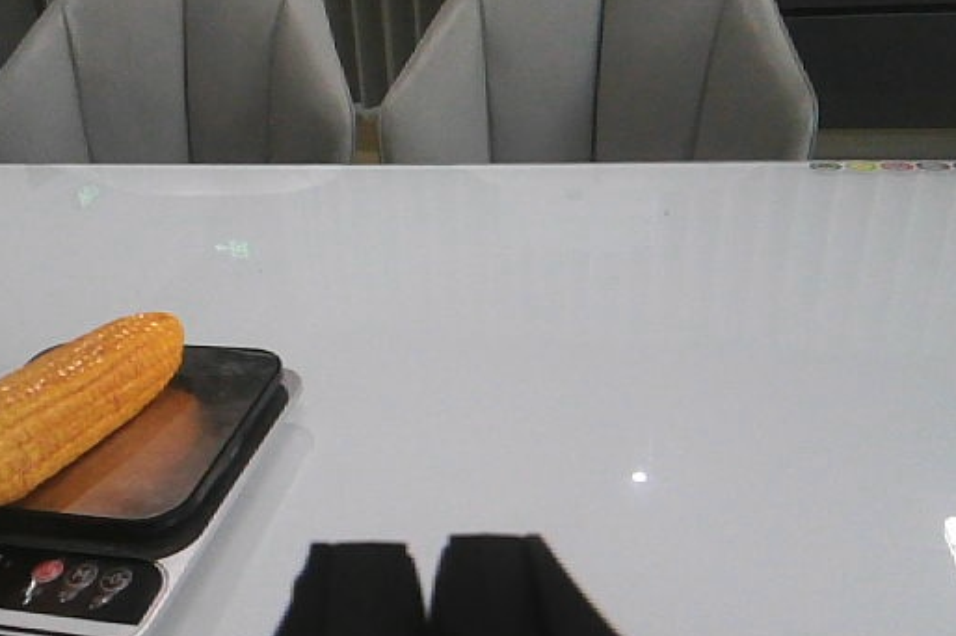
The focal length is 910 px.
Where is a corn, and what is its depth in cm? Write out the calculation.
Pixel: (12, 434)
Endpoints: (27, 365), (87, 450)
Size in pixels = √((87 − 27)² + (450 − 365)²) = 104 px
Actual size ≈ 4.4 cm
Distance = focal length × actual size ÷ size in pixels = 910 × 4.4 ÷ 104 = 38.5 cm
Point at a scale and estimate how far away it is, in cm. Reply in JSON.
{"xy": [62, 575], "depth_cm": 35.2}
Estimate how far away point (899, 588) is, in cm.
35.1
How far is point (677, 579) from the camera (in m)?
0.363
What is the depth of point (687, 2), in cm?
103.8
